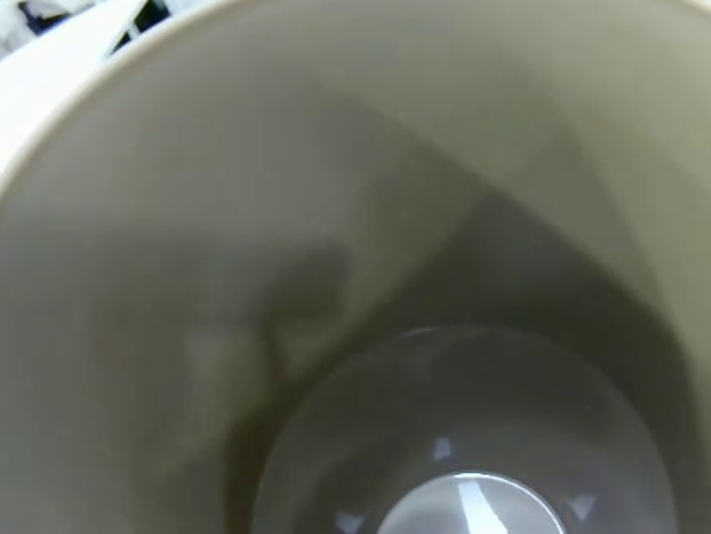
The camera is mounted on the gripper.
How far back from the lens is pixel (20, 99)? Use cm. Approximately 77 centimetres
Find which of pixel (27, 33) and pixel (87, 55) lies farther from the camera. Pixel (27, 33)
is pixel (82, 0) closer than 200 centimetres to the camera Nope
